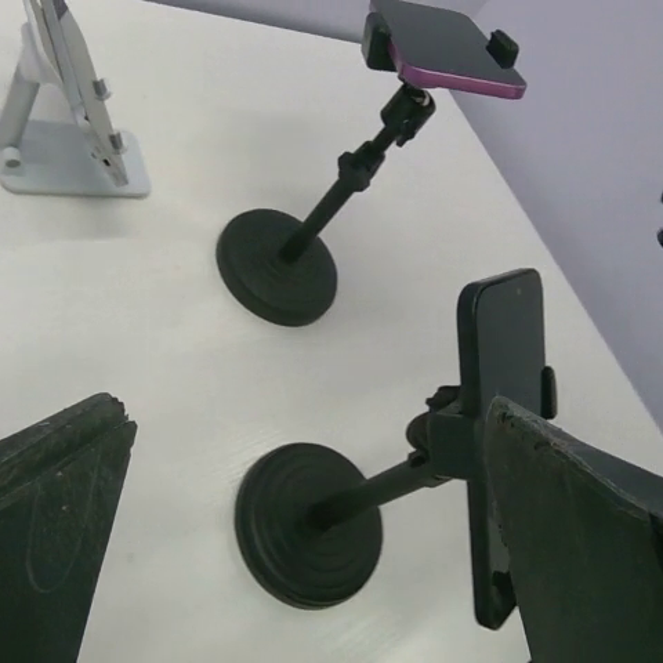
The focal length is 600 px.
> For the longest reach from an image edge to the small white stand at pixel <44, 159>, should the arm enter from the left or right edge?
Right
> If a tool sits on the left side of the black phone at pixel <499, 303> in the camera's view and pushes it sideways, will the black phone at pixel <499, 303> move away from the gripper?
Yes
